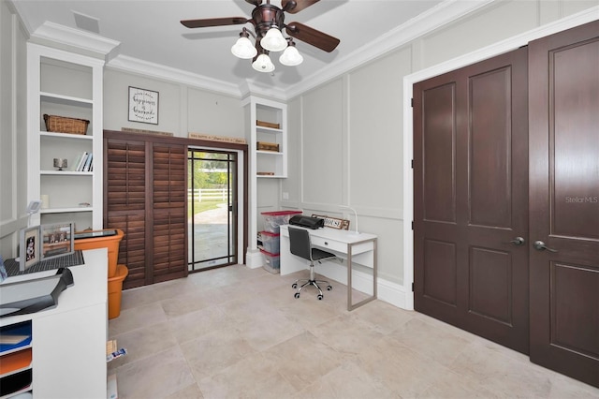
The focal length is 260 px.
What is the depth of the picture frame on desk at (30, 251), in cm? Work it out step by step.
Edge pixels: (28, 227), (28, 268)
True size ≈ 30.7 cm
Size in pixels = 268 - 227 = 41 px
Depth = focal length * true size / size in pixels = 260 * 30.7 / 41 = 194.7 cm
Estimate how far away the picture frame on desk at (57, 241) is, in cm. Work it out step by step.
Edge pixels: (57, 223), (57, 257)
True size ≈ 28.8 cm
Size in pixels = 257 - 223 = 34 px
Depth = focal length * true size / size in pixels = 260 * 28.8 / 34 = 220.2 cm
